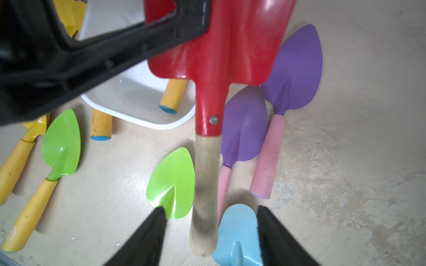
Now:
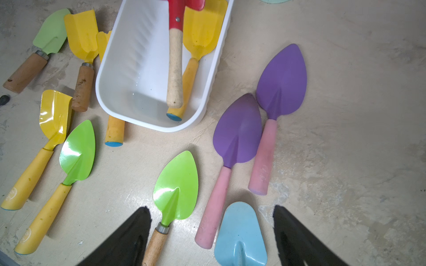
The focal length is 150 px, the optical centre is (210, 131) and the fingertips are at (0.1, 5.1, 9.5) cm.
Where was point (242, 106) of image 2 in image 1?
[246, 99]
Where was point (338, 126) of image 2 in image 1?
[351, 123]
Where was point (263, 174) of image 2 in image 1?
[267, 177]
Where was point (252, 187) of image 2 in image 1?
[254, 190]
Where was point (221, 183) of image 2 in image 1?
[220, 183]
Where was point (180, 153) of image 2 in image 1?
[175, 150]
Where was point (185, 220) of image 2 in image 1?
[181, 218]
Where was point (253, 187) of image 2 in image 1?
[255, 190]
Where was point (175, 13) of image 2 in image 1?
out of view
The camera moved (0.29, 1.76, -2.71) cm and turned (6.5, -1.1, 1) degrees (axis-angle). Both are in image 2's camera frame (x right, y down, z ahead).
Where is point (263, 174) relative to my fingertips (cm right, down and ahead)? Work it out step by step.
In image 1: (267, 177)
Lens distortion: small
With the camera's turn undone = (267, 177) rotated by (-6.5, 1.1, -1) degrees = (274, 196)
Disparity in y = 196 - 174 = 22 px
Pixels from centre = 196 - 131 = 65 px
Depth = (focal length * move down - pixels from centre * move ahead) / disparity = (150 * 1.76 - 65 * (-2.71)) / 22 = (264 - (-176.15)) / 22 = 440.15 / 22 = 20.0 cm
Right of the camera ~ 7.2 cm
Down from the camera ~ 5.4 cm
From the fingertips = (right, down, depth) - fingertips = (7.2, 5.4, 20.0) - (0.1, 5.1, 9.5) = (7.1, 0.3, 10.5) cm
Is that point where the fingertips would close? no
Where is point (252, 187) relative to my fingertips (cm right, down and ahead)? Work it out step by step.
In image 1: (254, 190)
Lens distortion: small
With the camera's turn undone = (254, 190) rotated by (-6.5, 1.1, -1) degrees = (261, 210)
Disparity in y = 210 - 187 = 23 px
Pixels from centre = 210 - 131 = 79 px
Depth = (focal length * move down - pixels from centre * move ahead) / disparity = (150 * 1.76 - 79 * (-2.71)) / 23 = (264 - (-214.09)) / 23 = 478.09 / 23 = 20.8 cm
Right of the camera ~ 5.8 cm
Down from the camera ~ 7.3 cm
From the fingertips = (right, down, depth) - fingertips = (5.8, 7.3, 20.8) - (0.1, 5.1, 9.5) = (5.7, 2.2, 11.3) cm
Is that point where the fingertips would close? no
